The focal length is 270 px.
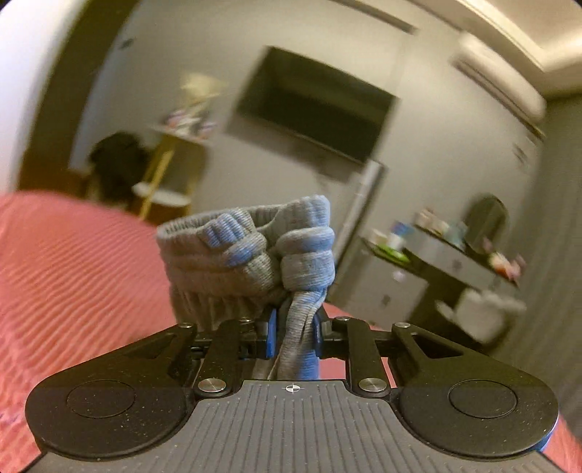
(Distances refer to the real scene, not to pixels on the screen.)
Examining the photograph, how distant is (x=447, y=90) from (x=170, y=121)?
2081 mm

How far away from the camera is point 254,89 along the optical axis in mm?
1734

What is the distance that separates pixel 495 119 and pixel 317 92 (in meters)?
1.567

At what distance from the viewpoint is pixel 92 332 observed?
9.69 inches

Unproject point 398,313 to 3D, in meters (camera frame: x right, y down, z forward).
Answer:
(0.685, 0.458, 1.594)

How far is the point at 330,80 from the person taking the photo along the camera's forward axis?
1.696 meters

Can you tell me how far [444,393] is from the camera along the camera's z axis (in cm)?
5.3

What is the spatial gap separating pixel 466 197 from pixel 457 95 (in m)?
0.837

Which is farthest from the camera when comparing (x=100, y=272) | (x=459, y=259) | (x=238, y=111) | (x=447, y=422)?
(x=238, y=111)

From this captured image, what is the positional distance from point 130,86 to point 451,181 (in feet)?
9.158

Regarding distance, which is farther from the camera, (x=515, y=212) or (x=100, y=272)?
(x=515, y=212)

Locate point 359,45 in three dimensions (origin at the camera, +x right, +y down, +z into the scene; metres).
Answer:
(0.529, -1.509, 1.643)

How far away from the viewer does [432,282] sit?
1.600 metres

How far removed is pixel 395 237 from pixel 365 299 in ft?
1.821

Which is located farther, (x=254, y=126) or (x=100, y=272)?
(x=254, y=126)

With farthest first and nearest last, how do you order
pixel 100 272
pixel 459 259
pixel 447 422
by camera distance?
1. pixel 459 259
2. pixel 100 272
3. pixel 447 422

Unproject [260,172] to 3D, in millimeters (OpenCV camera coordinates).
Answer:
(-227, -515, 1975)

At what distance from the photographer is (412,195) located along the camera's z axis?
6.026ft

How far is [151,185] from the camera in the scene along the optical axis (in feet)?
5.141

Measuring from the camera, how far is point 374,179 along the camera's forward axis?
1628mm

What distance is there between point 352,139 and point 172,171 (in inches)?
54.54

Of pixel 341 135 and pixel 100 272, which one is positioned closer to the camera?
pixel 100 272

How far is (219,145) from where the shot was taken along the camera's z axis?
1.925 meters
